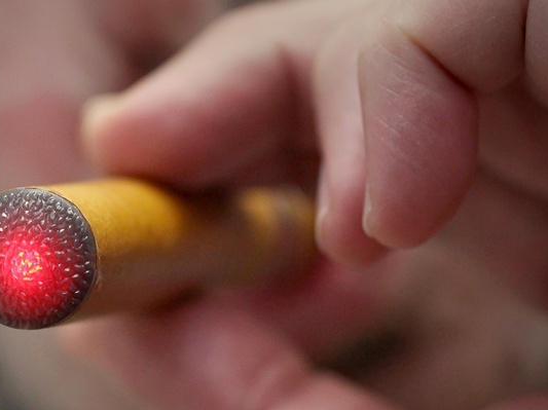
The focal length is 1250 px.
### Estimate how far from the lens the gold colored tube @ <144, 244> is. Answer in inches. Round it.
4 in

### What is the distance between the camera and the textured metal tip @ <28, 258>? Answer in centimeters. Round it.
9 cm

